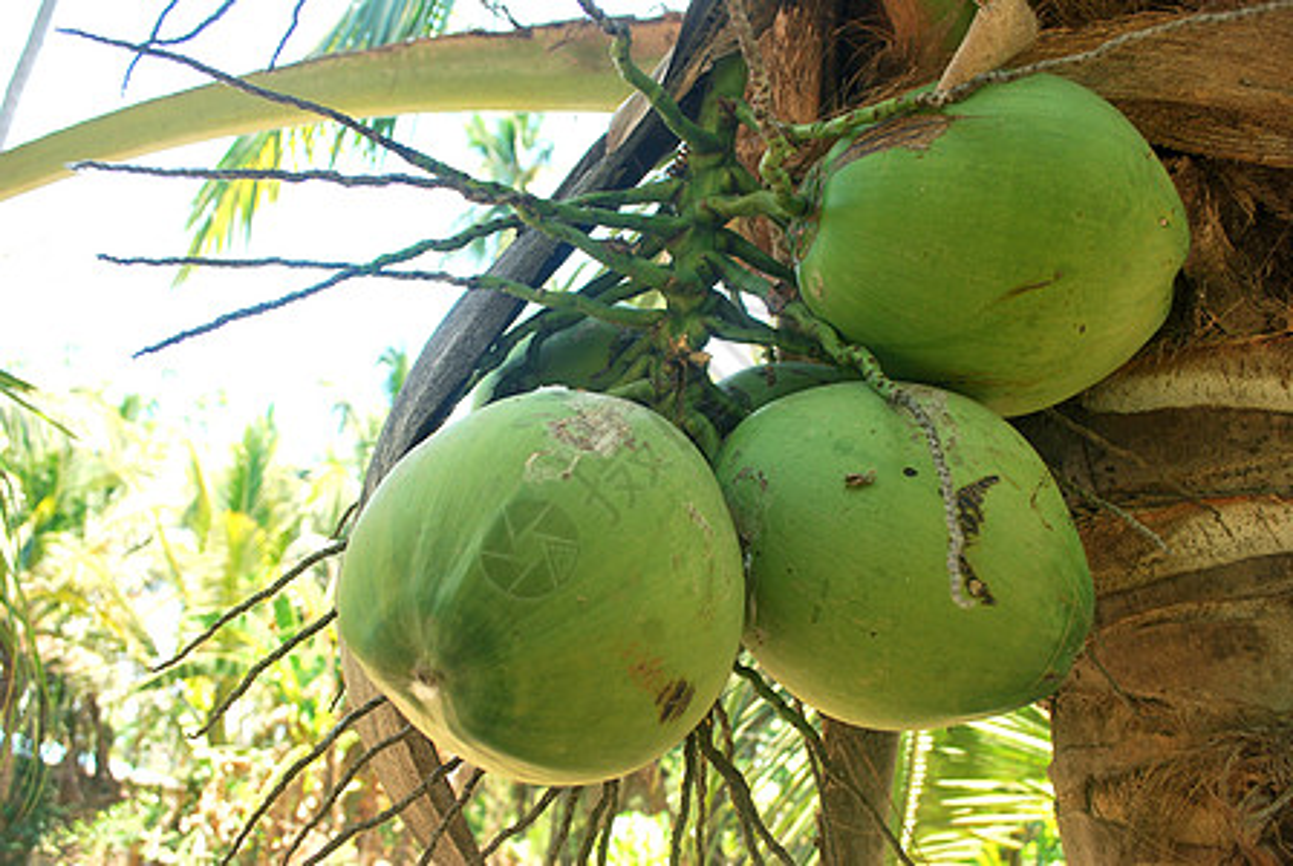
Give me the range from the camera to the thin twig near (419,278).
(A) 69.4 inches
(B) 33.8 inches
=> (B)
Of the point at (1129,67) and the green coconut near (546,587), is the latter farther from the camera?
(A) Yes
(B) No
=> (B)
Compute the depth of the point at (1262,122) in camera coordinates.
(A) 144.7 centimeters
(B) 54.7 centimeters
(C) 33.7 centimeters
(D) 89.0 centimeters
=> (D)
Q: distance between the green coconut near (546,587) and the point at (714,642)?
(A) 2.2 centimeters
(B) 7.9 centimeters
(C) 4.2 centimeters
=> (B)
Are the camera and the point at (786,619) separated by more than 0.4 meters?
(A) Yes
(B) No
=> (A)
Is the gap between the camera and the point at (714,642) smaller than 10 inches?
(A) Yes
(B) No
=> (B)
